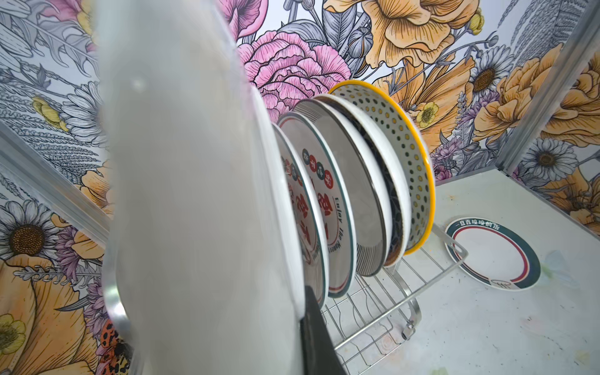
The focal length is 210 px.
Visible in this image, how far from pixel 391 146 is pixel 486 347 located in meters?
0.50

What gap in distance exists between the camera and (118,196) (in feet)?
0.36

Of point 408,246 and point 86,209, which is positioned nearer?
point 408,246

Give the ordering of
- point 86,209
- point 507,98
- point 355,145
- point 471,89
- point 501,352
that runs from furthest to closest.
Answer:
point 507,98, point 471,89, point 86,209, point 501,352, point 355,145

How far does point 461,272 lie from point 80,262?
0.87 meters

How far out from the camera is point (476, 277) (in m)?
0.48

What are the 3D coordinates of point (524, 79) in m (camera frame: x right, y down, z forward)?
(0.603, -0.245, 0.547)

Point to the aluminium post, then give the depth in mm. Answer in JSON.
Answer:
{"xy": [48, 181], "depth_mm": 425}

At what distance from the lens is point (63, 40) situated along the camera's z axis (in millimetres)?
324

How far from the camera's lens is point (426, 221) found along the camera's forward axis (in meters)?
0.19

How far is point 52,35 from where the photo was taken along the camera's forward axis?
317 millimetres

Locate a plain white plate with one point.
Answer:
(194,194)

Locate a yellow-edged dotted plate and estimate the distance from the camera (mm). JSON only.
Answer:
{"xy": [418, 169], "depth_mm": 175}

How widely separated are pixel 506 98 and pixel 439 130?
0.19 meters

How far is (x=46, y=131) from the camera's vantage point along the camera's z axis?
391mm

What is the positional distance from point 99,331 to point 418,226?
0.67m

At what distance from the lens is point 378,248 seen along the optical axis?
7.05 inches

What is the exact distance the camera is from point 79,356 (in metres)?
0.42

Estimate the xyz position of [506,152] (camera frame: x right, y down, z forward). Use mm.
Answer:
(710, -88, 699)

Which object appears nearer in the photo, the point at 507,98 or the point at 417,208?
the point at 417,208

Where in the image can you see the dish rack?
(406,292)
